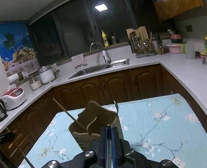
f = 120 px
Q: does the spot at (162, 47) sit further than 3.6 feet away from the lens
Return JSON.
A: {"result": true}
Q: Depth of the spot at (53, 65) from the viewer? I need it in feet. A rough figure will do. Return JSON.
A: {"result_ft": 7}
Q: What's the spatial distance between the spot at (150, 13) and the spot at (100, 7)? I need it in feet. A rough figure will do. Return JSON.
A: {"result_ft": 3}
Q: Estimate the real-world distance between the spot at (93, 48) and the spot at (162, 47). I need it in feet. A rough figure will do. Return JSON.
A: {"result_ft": 3}
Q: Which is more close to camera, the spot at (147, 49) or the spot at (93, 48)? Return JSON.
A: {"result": "spot at (147, 49)"}
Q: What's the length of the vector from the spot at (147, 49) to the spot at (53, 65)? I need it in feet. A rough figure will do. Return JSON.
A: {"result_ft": 5}
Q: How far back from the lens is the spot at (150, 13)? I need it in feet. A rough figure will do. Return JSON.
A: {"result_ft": 5}
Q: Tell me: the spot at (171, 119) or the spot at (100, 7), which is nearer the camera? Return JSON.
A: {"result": "spot at (171, 119)"}
